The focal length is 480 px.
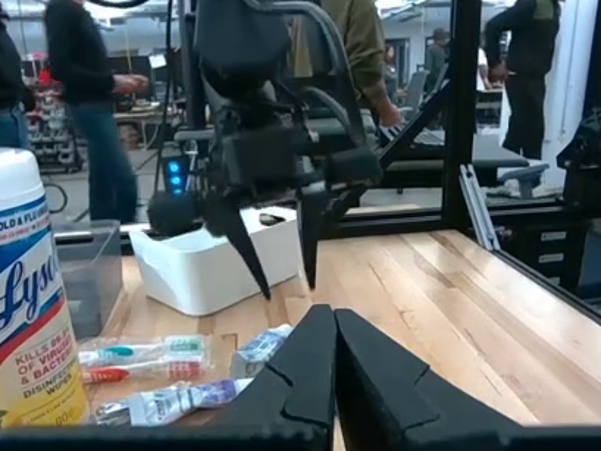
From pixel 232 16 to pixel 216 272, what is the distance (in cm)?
29.4

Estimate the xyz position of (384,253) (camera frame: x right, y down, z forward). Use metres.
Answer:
(0.120, 0.041, 0.690)

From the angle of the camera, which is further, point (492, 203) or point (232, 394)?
point (492, 203)

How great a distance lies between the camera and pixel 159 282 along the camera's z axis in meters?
0.552

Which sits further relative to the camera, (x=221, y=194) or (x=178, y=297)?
(x=178, y=297)

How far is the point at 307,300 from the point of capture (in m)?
0.560

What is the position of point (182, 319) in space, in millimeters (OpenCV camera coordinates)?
(-131, 105, 524)

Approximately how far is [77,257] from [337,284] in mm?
331

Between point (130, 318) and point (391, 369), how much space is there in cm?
51.1

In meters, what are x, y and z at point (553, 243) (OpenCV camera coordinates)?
(0.435, 0.031, 0.825)

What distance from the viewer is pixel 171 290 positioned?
0.544 m

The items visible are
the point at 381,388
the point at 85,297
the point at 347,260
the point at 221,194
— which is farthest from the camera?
the point at 347,260

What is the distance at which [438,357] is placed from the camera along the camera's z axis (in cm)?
44.0

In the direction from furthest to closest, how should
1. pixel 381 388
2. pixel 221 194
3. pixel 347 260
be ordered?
pixel 347 260
pixel 221 194
pixel 381 388

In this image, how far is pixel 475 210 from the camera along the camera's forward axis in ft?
2.476

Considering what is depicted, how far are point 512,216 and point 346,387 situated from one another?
78.6cm

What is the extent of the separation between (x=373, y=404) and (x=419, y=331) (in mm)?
434

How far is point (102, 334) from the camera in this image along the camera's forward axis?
0.502 meters

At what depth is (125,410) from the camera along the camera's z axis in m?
0.341

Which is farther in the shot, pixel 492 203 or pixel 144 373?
pixel 492 203

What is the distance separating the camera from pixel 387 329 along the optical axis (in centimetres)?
48.9

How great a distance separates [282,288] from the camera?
58.9cm

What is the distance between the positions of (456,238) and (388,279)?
19.2 centimetres
